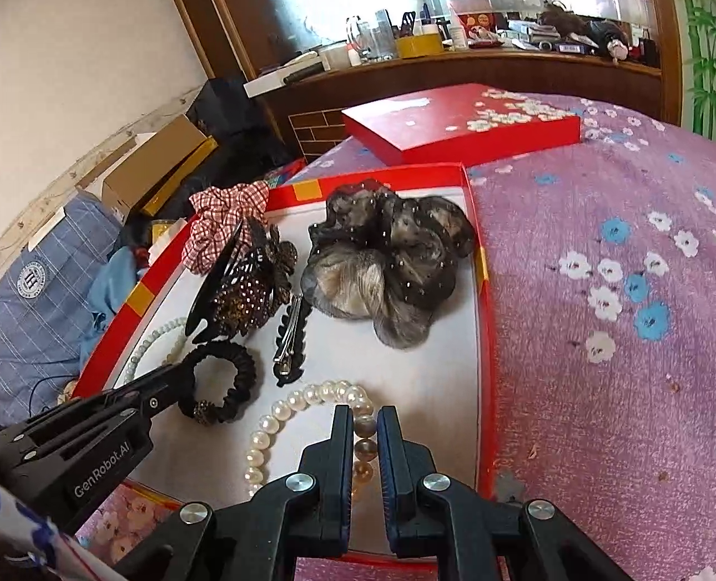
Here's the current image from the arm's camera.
From the viewpoint of this photo, the spot at (224, 534) is 59 mm away.
Of the spot at (341, 534) and the spot at (540, 96), the one sitting further away is the spot at (540, 96).
From the viewpoint of this photo, the spot at (171, 72) is 1169 mm away.
Comparing how far the spot at (625, 409) and the spot at (180, 350) are from the camera, the nearer is the spot at (625, 409).
The camera sees the spot at (185, 113) at a depth of 1185 mm.
A straight line from the spot at (625, 409) to the spot at (224, 534) would be 164 mm long.
